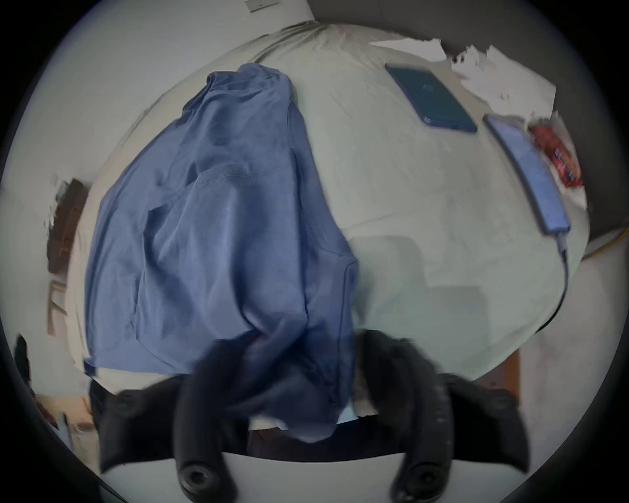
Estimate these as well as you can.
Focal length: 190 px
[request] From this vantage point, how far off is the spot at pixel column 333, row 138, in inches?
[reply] 5.6 in
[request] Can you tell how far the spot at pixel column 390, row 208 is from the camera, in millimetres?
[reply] 118 mm
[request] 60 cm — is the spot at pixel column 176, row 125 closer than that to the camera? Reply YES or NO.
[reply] YES
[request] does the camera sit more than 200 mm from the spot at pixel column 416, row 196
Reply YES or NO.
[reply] NO
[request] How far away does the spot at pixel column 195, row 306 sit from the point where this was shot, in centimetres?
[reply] 17.1 cm
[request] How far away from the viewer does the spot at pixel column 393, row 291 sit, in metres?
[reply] 0.106 m
